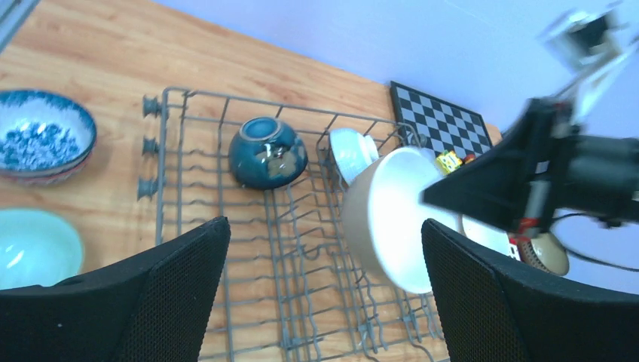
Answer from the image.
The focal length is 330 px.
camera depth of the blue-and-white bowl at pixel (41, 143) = 15.7 inches
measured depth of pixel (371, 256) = 9.1 inches
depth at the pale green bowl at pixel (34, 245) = 13.0 inches
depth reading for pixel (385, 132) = 29.2 inches
